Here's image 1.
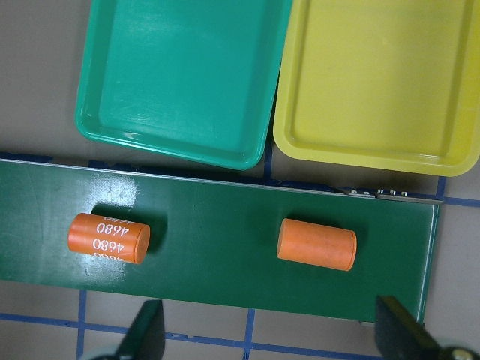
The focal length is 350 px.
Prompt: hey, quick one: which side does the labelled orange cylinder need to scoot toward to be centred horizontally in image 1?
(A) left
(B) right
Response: (A)

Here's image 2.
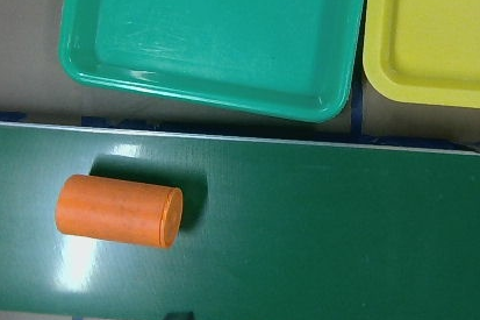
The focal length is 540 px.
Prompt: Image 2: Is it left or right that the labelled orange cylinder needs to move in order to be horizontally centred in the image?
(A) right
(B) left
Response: (A)

